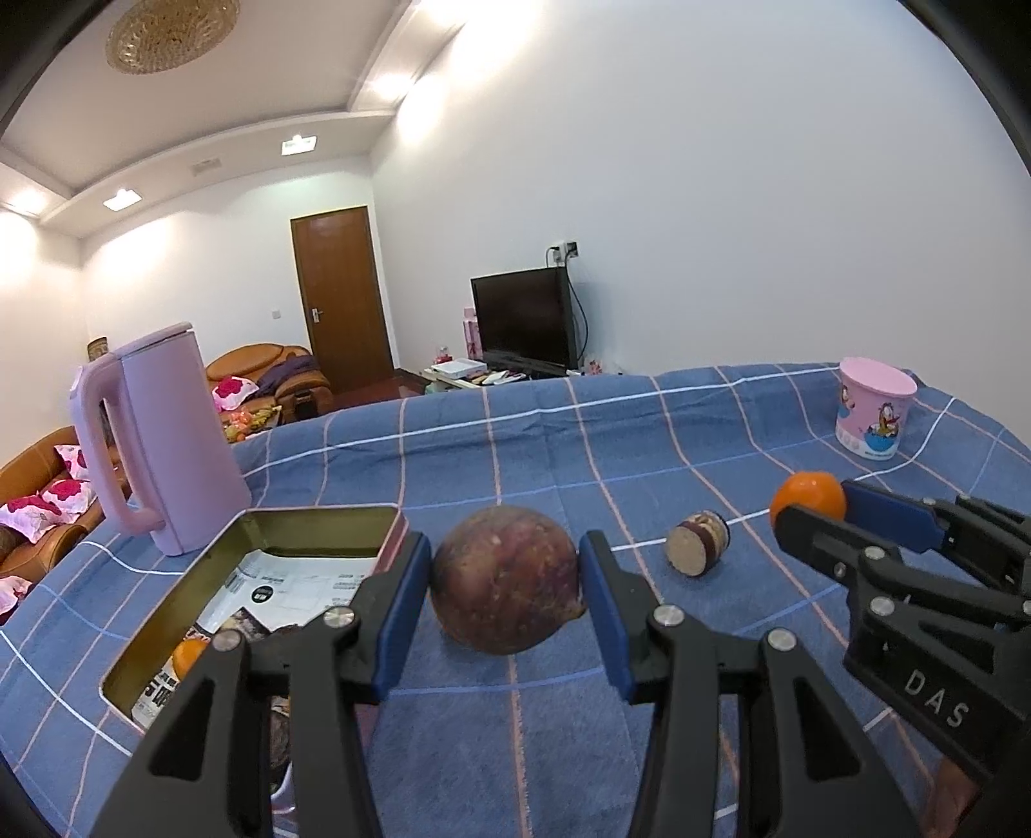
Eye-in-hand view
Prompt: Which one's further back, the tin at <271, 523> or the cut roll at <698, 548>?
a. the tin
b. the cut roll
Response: a. the tin

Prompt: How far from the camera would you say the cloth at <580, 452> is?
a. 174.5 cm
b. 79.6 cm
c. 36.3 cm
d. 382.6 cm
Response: c. 36.3 cm

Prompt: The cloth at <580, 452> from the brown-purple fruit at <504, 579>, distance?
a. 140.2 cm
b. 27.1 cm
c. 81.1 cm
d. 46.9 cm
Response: b. 27.1 cm

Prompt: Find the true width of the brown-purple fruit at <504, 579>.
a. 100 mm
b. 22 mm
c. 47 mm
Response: c. 47 mm

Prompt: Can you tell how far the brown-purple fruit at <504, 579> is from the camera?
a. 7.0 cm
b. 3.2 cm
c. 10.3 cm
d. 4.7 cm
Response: c. 10.3 cm

